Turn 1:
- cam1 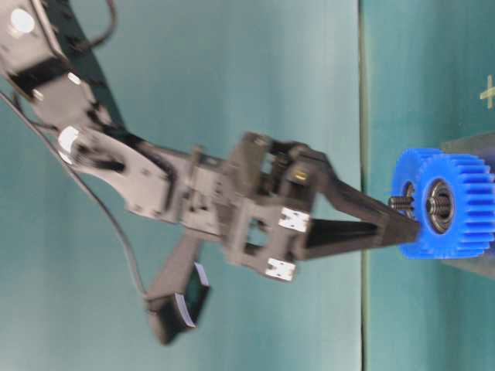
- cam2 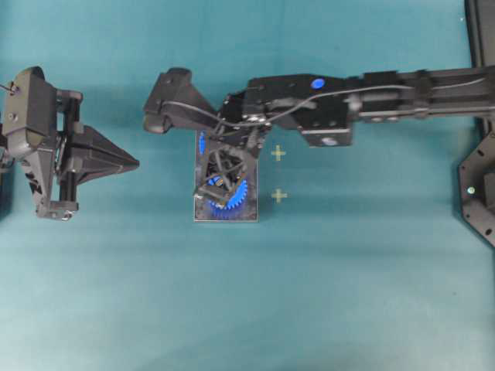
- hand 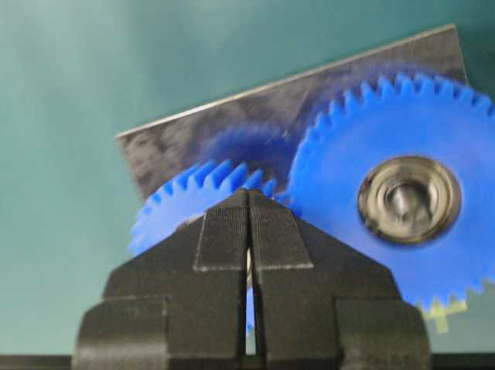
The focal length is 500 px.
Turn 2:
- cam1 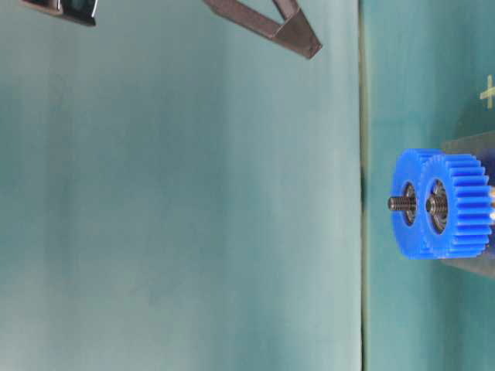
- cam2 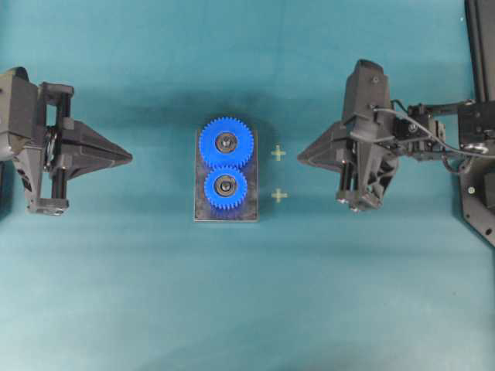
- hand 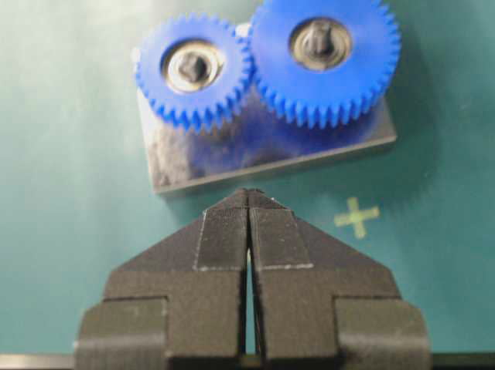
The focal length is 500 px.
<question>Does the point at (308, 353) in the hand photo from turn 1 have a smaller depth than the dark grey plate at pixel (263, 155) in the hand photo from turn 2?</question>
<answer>yes</answer>
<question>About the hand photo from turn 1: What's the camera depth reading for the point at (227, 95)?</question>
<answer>23 centimetres</answer>
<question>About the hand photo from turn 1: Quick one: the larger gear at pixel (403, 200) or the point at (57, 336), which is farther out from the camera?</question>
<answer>the point at (57, 336)</answer>
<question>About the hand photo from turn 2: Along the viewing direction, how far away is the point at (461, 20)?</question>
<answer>32 centimetres</answer>
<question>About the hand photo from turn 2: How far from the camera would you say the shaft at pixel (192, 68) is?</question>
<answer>26 centimetres</answer>
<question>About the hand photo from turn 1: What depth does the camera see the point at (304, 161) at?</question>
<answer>18 centimetres</answer>
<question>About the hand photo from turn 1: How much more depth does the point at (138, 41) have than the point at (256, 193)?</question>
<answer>8 centimetres</answer>
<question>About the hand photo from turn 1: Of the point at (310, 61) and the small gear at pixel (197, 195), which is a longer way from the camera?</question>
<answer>the point at (310, 61)</answer>
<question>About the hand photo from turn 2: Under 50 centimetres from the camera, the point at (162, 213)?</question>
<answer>yes</answer>
